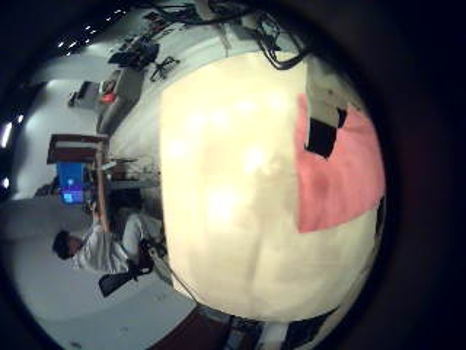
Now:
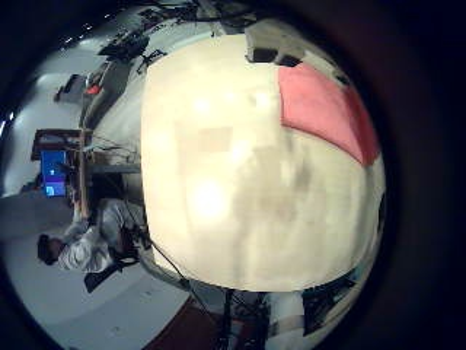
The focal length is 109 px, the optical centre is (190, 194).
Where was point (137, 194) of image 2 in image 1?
[154, 205]
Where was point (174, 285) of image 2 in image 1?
hidden
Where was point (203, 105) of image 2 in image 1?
[227, 172]
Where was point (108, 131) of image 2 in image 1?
[125, 141]
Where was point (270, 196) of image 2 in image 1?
[274, 266]
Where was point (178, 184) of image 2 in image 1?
[199, 241]
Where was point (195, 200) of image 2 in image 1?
[213, 257]
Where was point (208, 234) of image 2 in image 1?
[222, 281]
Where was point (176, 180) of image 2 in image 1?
[198, 238]
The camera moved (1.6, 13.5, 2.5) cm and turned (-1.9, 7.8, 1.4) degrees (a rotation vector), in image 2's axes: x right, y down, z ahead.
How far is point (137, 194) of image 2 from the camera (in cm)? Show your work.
In image 1: (154, 205)
Lens distortion: small
Without the rotation = (154, 205) rotated by (1.9, -7.8, -1.4) degrees = (137, 203)
Parallax in y = 203 − 194 = 9 px, too small to triangulate
Depth by eye ≈ 150.0 cm
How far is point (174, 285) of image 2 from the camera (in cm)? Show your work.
In image 1: hidden, so can't triangulate
Depth by eye ≈ 136.0 cm
